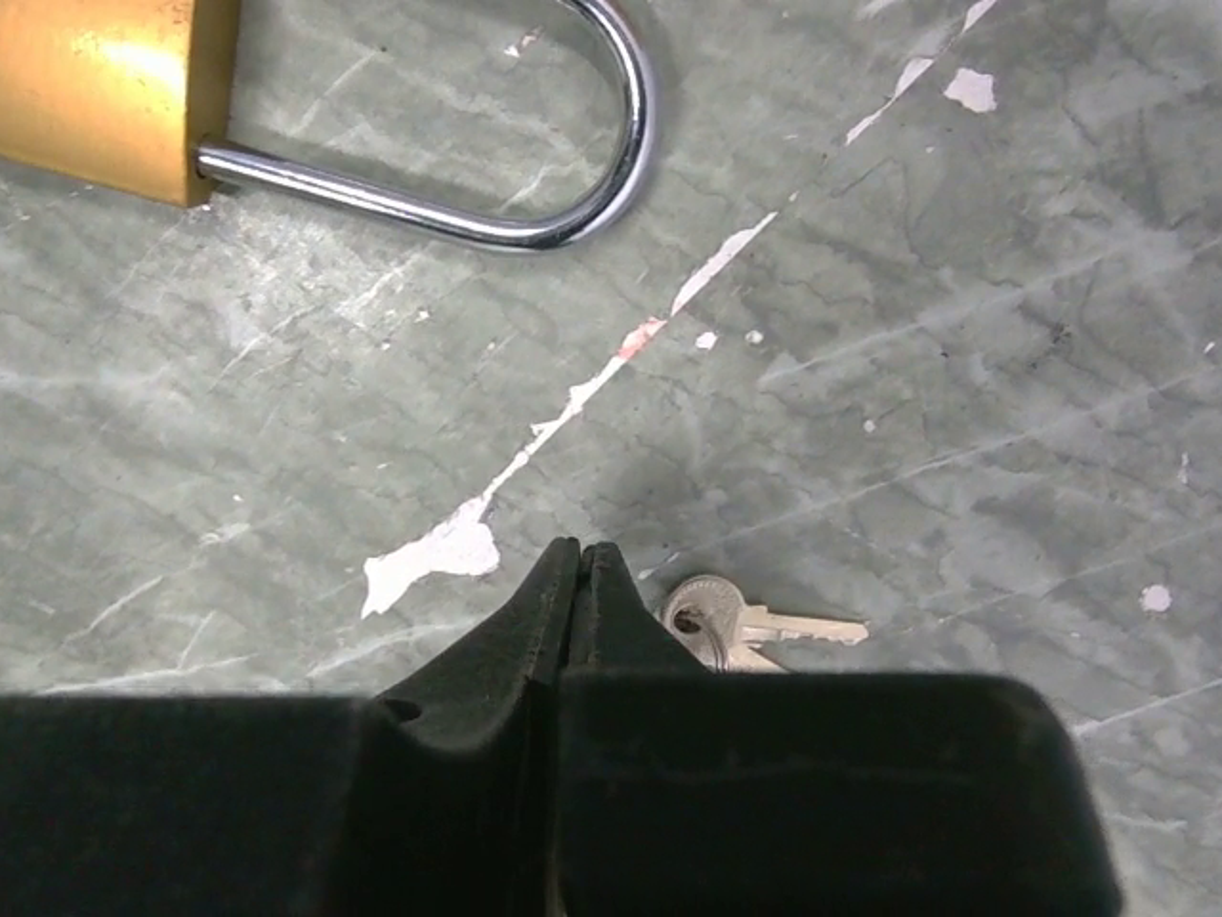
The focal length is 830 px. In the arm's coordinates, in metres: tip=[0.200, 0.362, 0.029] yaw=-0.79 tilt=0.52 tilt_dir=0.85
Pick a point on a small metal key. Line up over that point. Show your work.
Small metal key: pixel (718, 625)
Where the gripper would land: (594, 514)
Gap right in the picture ≈ 0.026 m
Gap up in the picture ≈ -0.024 m
Picture right, in the arm's axes = (cos(yaw), sin(yaw)) = (cos(-0.79), sin(-0.79)) = (0.704, -0.710)
Picture up, in the arm's axes = (-sin(yaw), cos(yaw)) = (0.710, 0.704)
Move = gap right × picture right + gap up × picture up = 0.026 × (0.704, -0.710) + (-0.024) × (0.710, 0.704) = (0.001, -0.035) m
Target = tip + move = (0.200, 0.362) + (0.001, -0.035) = (0.201, 0.327) m
Length of the move = √(0.001² + (-0.035)²) = 0.035 m
Already lined up (within 0.02 m)? 0.035 ≥ 0.02, so no
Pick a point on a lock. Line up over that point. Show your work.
Lock: pixel (77, 86)
Where the gripper would land: (594, 514)
Gap right in the picture ≈ -0.075 m
Gap up in the picture ≈ 0.078 m
Picture right, in the arm's axes = (cos(yaw), sin(yaw)) = (cos(-0.79), sin(-0.79)) = (0.704, -0.710)
Picture up, in the arm's axes = (-sin(yaw), cos(yaw)) = (0.710, 0.704)
Move = gap right × picture right + gap up × picture up = -0.075 × (0.704, -0.710) + 0.078 × (0.710, 0.704) = (0.003, 0.108) m
Target = tip + move = (0.200, 0.362) + (0.003, 0.108) = (0.203, 0.470) m
Length of the move = √(0.003² + 0.108²) = 0.108 m
Already lined up (within 0.02 m)? 0.108 ≥ 0.02, so no
